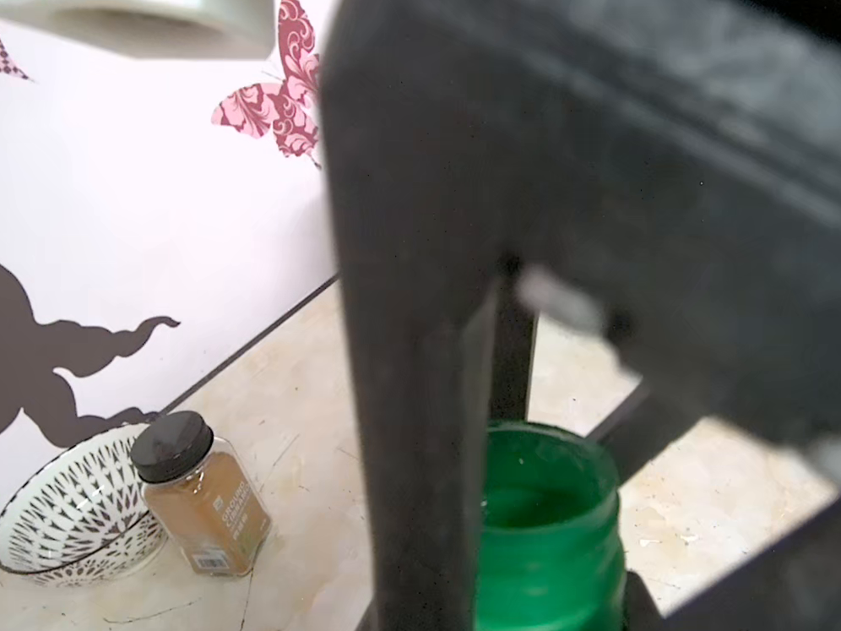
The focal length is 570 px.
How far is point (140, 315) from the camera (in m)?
0.542
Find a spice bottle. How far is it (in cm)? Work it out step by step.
Pixel: (203, 502)
Edges: (149, 425), (252, 566)
Size in pixels = √((252 − 149)² + (566 − 425)²) = 175 px
True size ≈ 11.1 cm
Distance from the camera = focal length × true size / size in pixels = 570 × 11.1 / 175 = 36.2 cm
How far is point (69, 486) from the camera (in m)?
0.412
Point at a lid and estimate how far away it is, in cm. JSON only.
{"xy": [176, 442], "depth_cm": 34.2}
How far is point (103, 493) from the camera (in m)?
0.425
